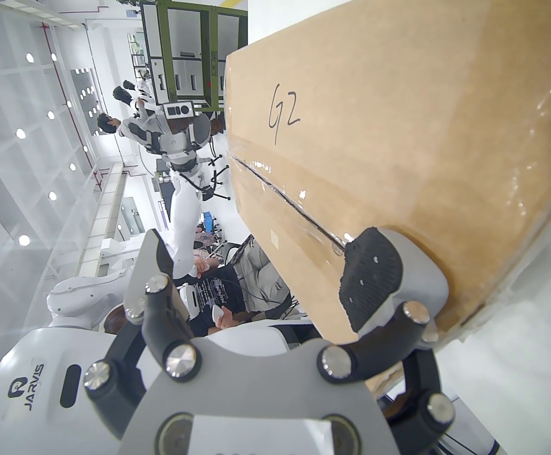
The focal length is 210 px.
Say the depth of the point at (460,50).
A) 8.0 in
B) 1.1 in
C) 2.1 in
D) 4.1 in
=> C
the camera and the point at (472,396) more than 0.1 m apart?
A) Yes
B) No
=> A
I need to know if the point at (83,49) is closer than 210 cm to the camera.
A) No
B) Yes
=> A
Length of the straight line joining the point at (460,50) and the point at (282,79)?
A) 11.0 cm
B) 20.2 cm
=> A
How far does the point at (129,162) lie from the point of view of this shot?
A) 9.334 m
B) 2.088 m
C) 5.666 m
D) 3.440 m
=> C
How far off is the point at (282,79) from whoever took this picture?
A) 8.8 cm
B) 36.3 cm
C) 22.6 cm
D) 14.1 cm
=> D
